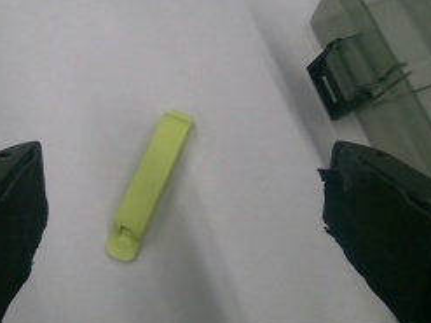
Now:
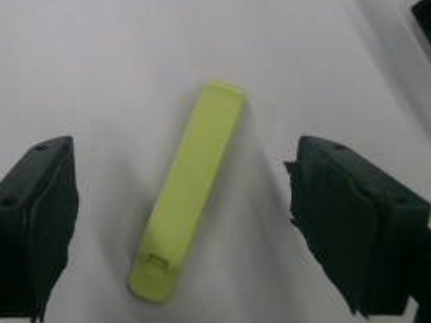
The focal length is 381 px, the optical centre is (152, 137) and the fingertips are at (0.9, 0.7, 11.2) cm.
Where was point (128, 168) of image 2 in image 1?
[105, 172]
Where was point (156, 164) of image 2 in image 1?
[127, 168]
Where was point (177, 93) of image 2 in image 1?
[146, 119]
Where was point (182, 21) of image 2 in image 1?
[152, 67]
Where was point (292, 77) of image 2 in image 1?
[228, 112]
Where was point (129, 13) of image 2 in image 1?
[116, 58]
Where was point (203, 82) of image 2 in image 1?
[164, 111]
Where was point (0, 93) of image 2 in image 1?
[22, 112]
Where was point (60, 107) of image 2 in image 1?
[61, 125]
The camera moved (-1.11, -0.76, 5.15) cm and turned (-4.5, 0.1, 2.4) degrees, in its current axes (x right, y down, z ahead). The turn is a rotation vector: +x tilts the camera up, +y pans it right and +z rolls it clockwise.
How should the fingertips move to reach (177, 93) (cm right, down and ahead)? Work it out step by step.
Match in image 1: (146, 119)
Lens distortion: small
Corrected for the turn = (146, 119) rotated by (4.5, -0.1, -2.4) degrees = (144, 89)
Shift in x = 144 - 177 = -33 px
Pixels from centre = 144 - 152 = -8 px
Depth = (focal length · move right - pixels from centre · move ahead) / shift = (381 · (-1.11) - (-8) · 5.15) / (-33) = (-422.91 - (-41.2)) / (-33) = -381.71 / (-33) = 11.6 cm
Right of the camera = (x - centre x) · depth / focal length = (177 - 152) · 11.6 / 381 = 0.8 cm
Down from the camera = (y - centre y) · depth / focal length = (93 - 137) · 11.6 / 381 = -1.3 cm
From the fingertips = (right, down, depth) - fingertips = (0.8, -1.3, 11.6) - (0.9, 0.7, 11.2) = (-0.1, -2.0, 0.4) cm
If I closed now, would that point be between the fingertips? maybe
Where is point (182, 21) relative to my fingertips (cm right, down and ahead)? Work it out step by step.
Match in image 1: (152, 67)
Lens distortion: small
Corrected for the turn = (152, 67) rotated by (4.5, -0.1, -2.4) degrees = (148, 36)
Shift in x = 148 - 182 = -34 px
Pixels from centre = 148 - 152 = -4 px
Depth = (focal length · move right - pixels from centre · move ahead) / shift = (381 · (-1.11) - (-4) · 5.15) / (-34) = (-422.91 - (-20.6)) / (-34) = -402.31 / (-34) = 11.8 cm
Right of the camera = (x - centre x) · depth / focal length = (182 - 152) · 11.8 / 381 = 0.9 cm
Down from the camera = (y - centre y) · depth / focal length = (21 - 137) · 11.8 / 381 = -3.6 cm
From the fingertips = (right, down, depth) - fingertips = (0.9, -3.6, 11.8) - (0.9, 0.7, 11.2) = (0.0, -4.3, 0.6) cm
If I closed now, would that point be between the fingertips? no
